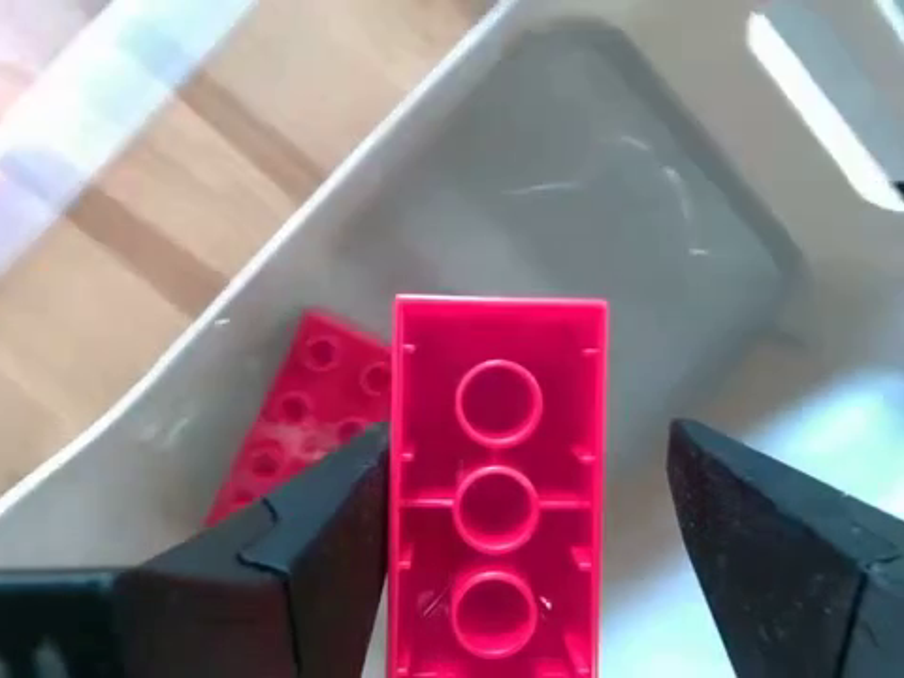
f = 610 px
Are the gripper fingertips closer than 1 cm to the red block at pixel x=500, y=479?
no

